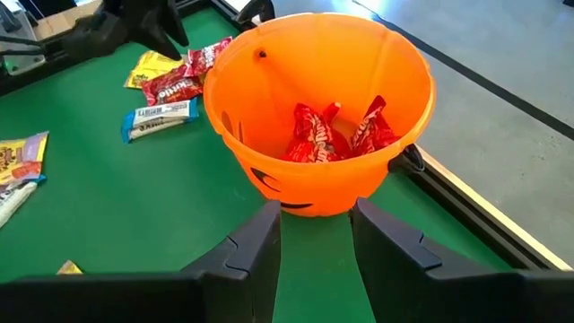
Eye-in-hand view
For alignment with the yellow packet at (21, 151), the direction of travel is left.
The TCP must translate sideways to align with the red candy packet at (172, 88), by 17.8 centimetres to the left.
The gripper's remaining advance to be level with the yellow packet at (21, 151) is 25.1 centimetres.
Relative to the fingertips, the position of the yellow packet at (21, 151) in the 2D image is higher.
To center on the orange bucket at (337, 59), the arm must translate right.
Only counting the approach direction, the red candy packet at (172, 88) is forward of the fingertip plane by 31.7 centimetres.
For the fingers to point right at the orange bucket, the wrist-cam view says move up.
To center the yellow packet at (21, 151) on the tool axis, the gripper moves 35.6 centimetres to the left and 6.0 centimetres down.
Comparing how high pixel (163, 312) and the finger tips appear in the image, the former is lower.
